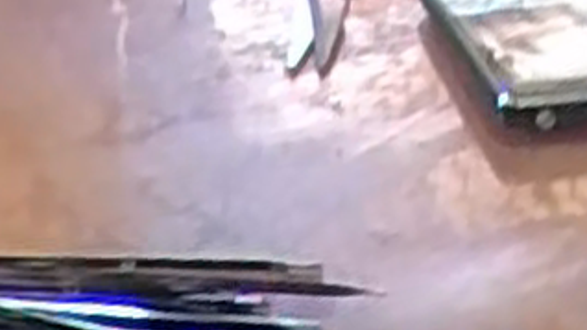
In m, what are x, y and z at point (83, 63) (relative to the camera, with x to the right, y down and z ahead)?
(-0.084, -0.041, 0.558)

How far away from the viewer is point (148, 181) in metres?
0.471

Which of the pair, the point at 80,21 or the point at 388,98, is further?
the point at 80,21

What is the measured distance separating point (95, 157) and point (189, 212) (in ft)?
0.185

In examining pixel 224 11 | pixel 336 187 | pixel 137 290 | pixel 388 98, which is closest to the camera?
pixel 137 290

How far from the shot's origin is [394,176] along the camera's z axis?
1.530 ft

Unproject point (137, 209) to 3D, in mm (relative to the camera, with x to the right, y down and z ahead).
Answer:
(-51, 14, 452)

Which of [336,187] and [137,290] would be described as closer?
[137,290]

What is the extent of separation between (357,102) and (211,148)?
2.33 inches

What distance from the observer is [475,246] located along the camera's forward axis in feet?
1.441

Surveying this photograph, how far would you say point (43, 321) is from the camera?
1.252 feet

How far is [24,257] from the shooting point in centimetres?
42.5

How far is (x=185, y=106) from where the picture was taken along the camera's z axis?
51.3 centimetres

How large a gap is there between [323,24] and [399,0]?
0.049m

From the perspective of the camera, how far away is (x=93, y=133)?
49.9 centimetres

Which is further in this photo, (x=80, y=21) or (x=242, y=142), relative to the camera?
(x=80, y=21)

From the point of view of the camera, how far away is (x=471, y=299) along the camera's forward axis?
0.404 metres

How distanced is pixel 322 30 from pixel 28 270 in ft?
0.679

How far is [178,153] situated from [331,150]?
5.4cm

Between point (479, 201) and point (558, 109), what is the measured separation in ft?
0.155

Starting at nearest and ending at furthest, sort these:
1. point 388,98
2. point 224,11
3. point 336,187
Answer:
point 336,187 < point 388,98 < point 224,11

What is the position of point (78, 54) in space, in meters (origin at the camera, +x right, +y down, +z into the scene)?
(-0.087, -0.045, 0.563)

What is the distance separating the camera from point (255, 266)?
41.8 cm
